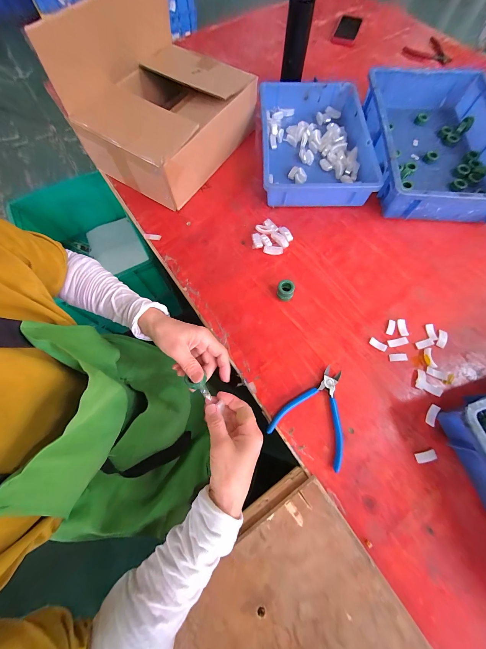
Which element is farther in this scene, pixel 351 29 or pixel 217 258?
pixel 351 29

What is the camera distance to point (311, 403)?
383mm

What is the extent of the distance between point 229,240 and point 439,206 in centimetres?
43.1

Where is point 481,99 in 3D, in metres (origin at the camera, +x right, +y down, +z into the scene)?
(0.589, -0.555, 0.576)

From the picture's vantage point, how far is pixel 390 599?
0.962 ft

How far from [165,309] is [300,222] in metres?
0.351

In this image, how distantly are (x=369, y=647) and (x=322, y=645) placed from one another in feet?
0.183

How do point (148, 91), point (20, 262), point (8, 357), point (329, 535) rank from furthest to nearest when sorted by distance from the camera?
point (148, 91), point (329, 535), point (20, 262), point (8, 357)

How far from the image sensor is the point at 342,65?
0.759 m

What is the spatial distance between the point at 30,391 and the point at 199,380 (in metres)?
0.184

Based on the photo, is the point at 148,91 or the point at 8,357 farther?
the point at 148,91

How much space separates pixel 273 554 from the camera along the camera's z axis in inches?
12.21

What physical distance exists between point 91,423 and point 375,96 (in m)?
0.906

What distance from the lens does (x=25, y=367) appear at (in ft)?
0.807

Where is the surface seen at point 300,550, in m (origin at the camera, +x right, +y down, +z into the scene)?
(0.077, 0.301, 0.311)

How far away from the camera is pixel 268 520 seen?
322mm

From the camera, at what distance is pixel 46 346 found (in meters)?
0.255

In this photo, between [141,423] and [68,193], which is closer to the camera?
[141,423]

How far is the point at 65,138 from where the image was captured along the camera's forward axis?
1620 millimetres

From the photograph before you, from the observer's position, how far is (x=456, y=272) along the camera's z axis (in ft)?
1.496

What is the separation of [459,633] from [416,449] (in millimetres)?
201

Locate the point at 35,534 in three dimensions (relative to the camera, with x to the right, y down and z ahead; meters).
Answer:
(-0.208, 0.210, 0.233)

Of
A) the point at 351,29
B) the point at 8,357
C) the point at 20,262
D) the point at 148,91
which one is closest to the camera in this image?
the point at 8,357
